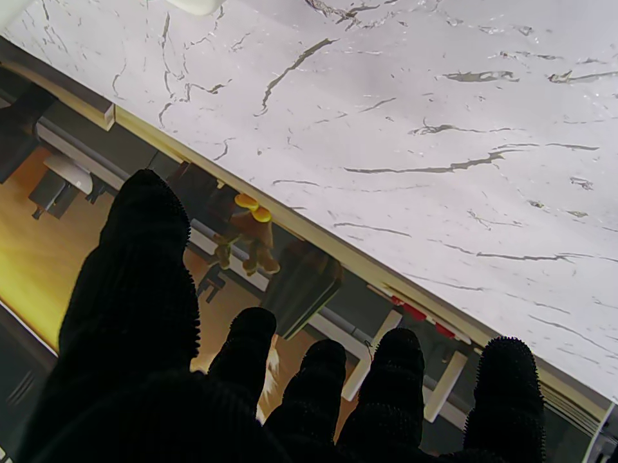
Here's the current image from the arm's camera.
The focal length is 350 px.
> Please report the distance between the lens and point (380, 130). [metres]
Around 0.205 m.
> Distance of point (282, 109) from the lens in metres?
Somewhere near 0.253 m.
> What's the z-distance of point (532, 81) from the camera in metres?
Maybe 0.127 m.
